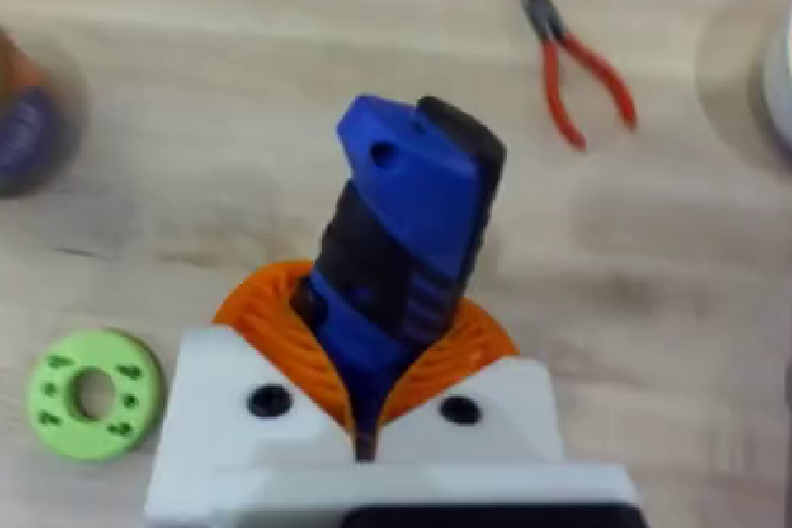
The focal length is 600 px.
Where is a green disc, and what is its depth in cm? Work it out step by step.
Pixel: (91, 439)
Endpoints: (64, 454), (123, 336)
Size in pixels = sqrt((123 - 64)^2 + (454 - 336)^2) = 132 px
True size: about 8.8 cm
Depth = focal length * true size / size in pixels = 600 * 8.8 / 132 = 40.0 cm
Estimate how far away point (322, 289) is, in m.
0.160
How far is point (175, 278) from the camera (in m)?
0.451
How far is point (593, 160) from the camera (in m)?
0.455
